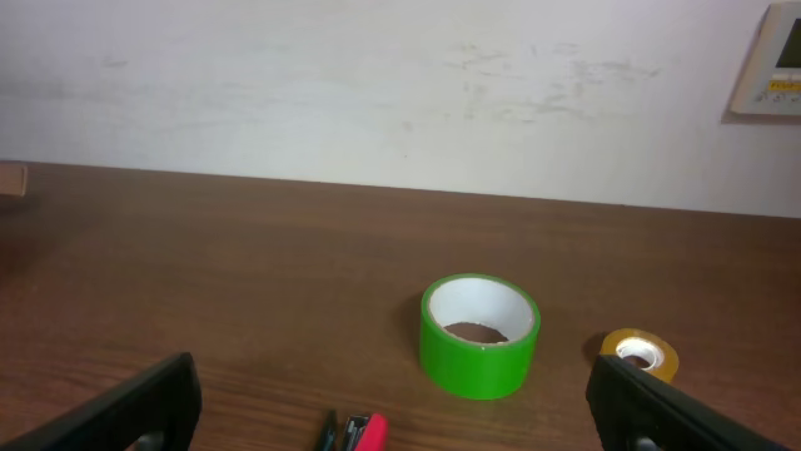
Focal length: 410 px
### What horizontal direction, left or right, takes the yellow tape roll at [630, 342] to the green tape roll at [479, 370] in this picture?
Left

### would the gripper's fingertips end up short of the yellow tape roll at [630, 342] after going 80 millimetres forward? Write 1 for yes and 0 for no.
1

